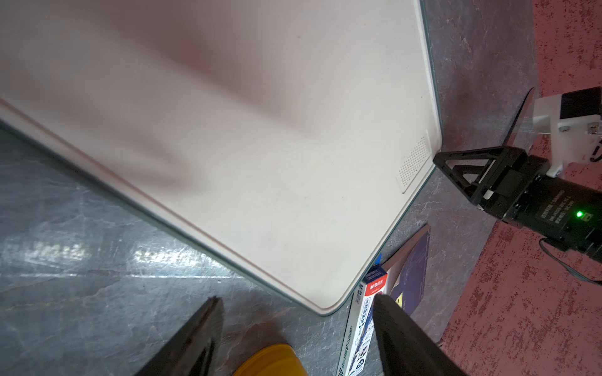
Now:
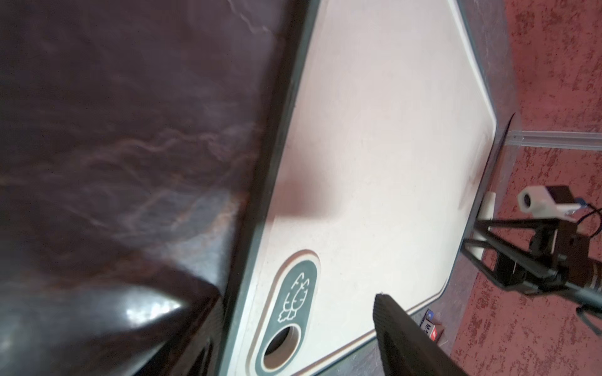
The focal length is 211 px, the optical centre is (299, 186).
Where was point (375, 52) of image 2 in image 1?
out of view
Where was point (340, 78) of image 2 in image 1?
out of view
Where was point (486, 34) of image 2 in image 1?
out of view
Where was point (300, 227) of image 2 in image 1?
[368, 53]
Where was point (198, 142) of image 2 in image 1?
out of view
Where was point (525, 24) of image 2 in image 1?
out of view
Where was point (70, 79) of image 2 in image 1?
out of view
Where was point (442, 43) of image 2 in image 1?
out of view
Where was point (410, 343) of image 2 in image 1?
on the gripper
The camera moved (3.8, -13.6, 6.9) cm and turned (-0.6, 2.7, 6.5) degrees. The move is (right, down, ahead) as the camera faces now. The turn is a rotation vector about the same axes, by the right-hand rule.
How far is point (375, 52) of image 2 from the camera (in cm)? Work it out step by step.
Match in image 1: out of view, so can't triangulate
Depth ≈ 11.2 cm
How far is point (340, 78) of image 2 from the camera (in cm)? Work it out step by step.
Match in image 1: out of view, so can't triangulate
Depth ≈ 10.2 cm
